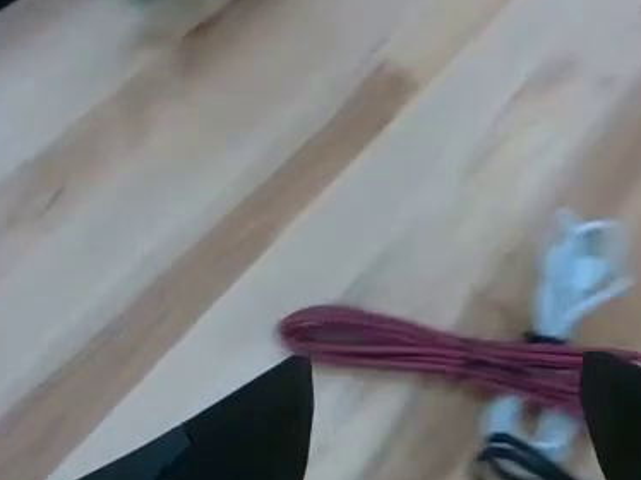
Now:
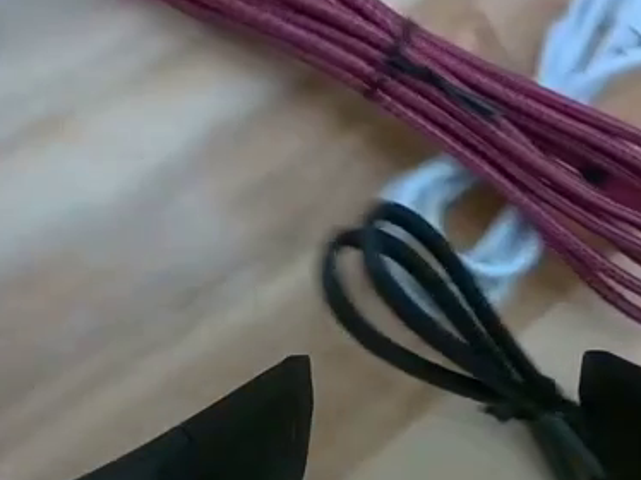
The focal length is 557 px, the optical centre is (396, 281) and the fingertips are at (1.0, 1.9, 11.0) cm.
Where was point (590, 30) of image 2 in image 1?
[557, 294]
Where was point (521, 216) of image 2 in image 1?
[558, 411]
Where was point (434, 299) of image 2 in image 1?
[530, 469]
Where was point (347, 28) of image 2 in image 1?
[440, 358]
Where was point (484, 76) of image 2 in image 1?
[512, 351]
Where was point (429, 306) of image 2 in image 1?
[530, 474]
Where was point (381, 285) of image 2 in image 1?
[499, 474]
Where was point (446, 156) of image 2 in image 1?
[507, 395]
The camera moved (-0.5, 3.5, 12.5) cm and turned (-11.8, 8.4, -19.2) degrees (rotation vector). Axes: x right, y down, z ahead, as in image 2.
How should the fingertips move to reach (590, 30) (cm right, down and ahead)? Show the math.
Same point in image 1: (557, 294)
Lens distortion: small
Corrected for the turn = (557, 294) rotated by (11.8, -8.4, 19.2) degrees = (480, 220)
Disparity in y = 220 − 30 = 190 px
Pixels from centre = 220 − 281 = -61 px
Depth = (focal length × move down − pixels from centre × move ahead) / disparity = (557 × 3.5 − (-61) × 12.5) / 190 = (1949.5 − (-762.5)) / 190 = 2712 / 190 = 14.3 cm
Right of the camera = (x − centre x) × depth / focal length = (590 − 396) × 14.3 / 557 = 5.0 cm
Down from the camera = (y − centre y) × depth / focal length = (30 − 281) × 14.3 / 557 = -6.4 cm
Offset = (right, down, depth) − fingertips = (5.0, -6.4, 14.3) − (1.0, 1.9, 11.0) = (4.0, -8.3, 3.3) cm
Between the fingers? no
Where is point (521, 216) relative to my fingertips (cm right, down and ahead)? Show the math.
Same point in image 1: (558, 411)
Lens distortion: small
Corrected for the turn = (558, 411) rotated by (11.8, -8.4, 19.2) degrees = (440, 324)
Disparity in y = 324 − 216 = 108 px
Pixels from centre = 324 − 281 = 43 px
Depth = (focal length × move down − pixels from centre × move ahead) / disparity = (557 × 3.5 − 43 × 12.5) / 108 = (1949.5 − 537.5) / 108 = 1412 / 108 = 13.1 cm
Right of the camera = (x − centre x) × depth / focal length = (521 − 396) × 13.1 / 557 = 2.9 cm
Down from the camera = (y − centre y) × depth / focal length = (216 − 281) × 13.1 / 557 = -1.5 cm
Offset = (right, down, depth) − fingertips = (2.9, -1.5, 13.1) − (1.0, 1.9, 11.0) = (1.9, -3.4, 2.1) cm
Between the fingers? no
